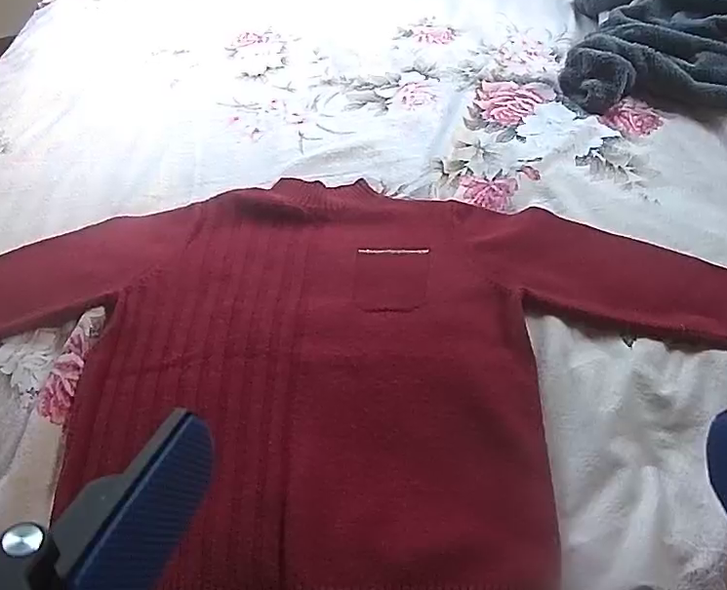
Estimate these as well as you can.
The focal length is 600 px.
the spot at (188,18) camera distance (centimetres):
125.2
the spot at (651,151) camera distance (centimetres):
82.6
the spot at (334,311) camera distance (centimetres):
65.0
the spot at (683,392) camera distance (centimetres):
55.0
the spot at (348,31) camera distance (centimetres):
117.6
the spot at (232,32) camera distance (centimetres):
120.7
